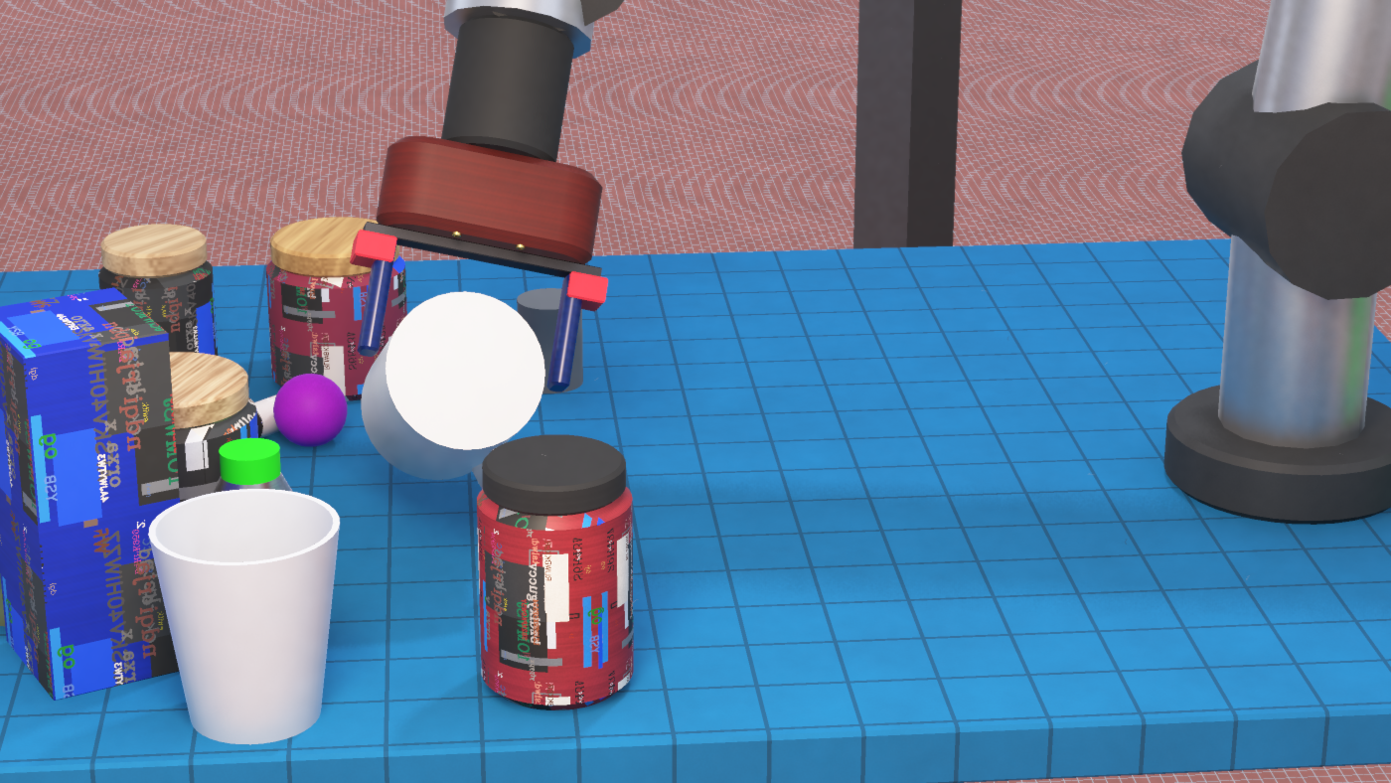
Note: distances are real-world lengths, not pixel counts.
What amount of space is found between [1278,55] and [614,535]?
1.530 ft

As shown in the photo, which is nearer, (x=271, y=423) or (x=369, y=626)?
(x=369, y=626)

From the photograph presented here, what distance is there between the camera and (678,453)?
5.363 feet

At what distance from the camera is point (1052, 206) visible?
4.13m

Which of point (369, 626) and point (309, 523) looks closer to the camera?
point (309, 523)

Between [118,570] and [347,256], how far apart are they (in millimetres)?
384

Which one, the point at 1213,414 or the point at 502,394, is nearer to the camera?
the point at 502,394

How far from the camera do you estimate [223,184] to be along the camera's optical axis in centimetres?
422.0

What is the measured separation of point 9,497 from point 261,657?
0.16 m

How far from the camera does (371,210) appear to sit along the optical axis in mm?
4101

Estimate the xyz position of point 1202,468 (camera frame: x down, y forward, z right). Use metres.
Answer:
(0.043, 1.556, 0.281)

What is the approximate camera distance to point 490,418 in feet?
4.63

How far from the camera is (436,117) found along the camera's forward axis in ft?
14.99

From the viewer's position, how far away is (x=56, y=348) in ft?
4.23

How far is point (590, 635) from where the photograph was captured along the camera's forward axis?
1319mm

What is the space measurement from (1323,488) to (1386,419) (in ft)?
0.29

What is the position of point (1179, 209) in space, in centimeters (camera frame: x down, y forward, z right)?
(-26.7, 411.6, 71.0)
